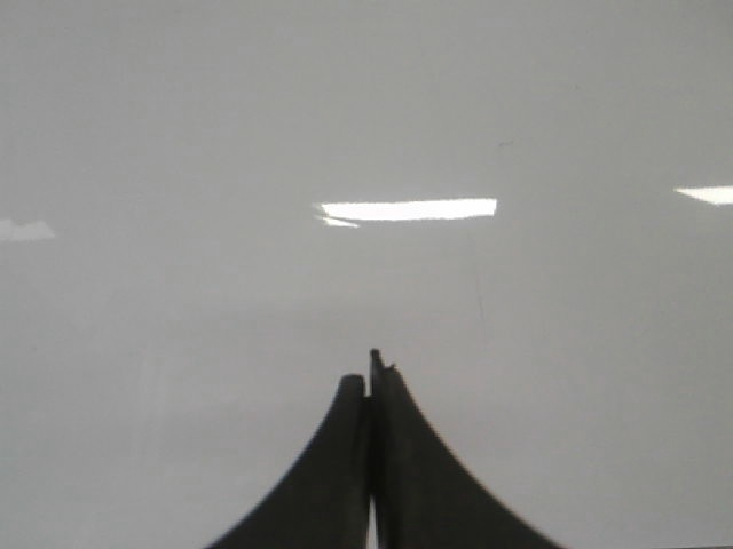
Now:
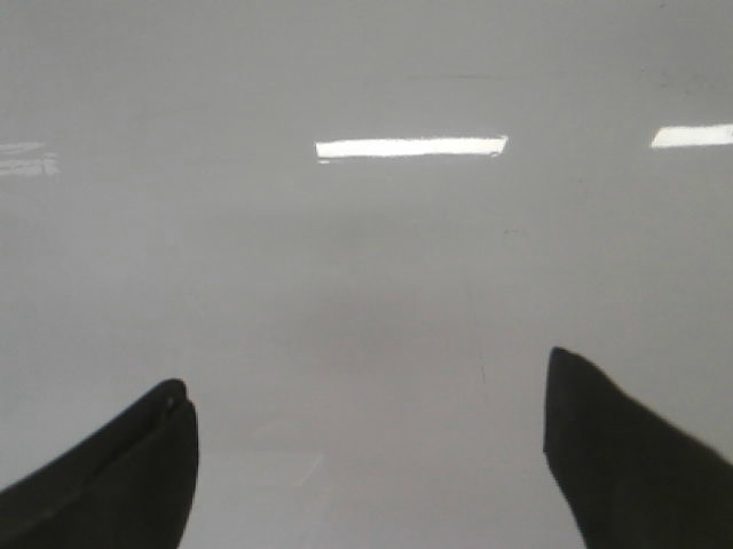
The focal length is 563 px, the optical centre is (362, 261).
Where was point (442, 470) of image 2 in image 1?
[437, 415]
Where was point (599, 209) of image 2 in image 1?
[597, 118]
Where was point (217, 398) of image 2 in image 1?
[184, 335]
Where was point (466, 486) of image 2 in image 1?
[465, 434]
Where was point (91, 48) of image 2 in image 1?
out of view
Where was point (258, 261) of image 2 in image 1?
[233, 180]
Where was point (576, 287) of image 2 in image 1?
[577, 203]
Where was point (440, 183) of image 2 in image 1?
[427, 94]
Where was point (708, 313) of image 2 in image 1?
[722, 229]
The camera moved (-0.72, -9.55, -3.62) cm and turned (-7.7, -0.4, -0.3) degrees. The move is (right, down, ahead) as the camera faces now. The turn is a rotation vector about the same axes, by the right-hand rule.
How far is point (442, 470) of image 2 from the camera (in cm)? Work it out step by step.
Match in image 1: (437, 415)
Lens distortion: small
Without the rotation = (437, 415) rotated by (7.7, 0.4, 0.3) degrees = (438, 337)
Disparity in y = 337 − 470 = -133 px
Pixels from centre = 337 − 261 = 76 px
Depth = (focal length × move down − pixels from centre × move ahead) ÷ disparity = (563 × (-9.55) − 76 × (-3.62)) ÷ (-133) = (-5376.65 − (-275.12)) ÷ (-133) = -5101.53 ÷ (-133) = 38.4 cm
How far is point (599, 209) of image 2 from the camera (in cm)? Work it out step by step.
Match in image 1: (597, 118)
Lens distortion: small
Without the rotation = (597, 118) rotated by (7.7, 0.4, 0.3) degrees = (613, 35)
Disparity in y = 35 − 209 = -174 px
Pixels from centre = 35 − 261 = -226 px
Depth = (focal length × move down − pixels from centre × move ahead) ÷ disparity = (563 × (-9.55) − (-226) × (-3.62)) ÷ (-174) = (-5376.65 − 818.12) ÷ (-174) = -6194.77 ÷ (-174) = 35.6 cm
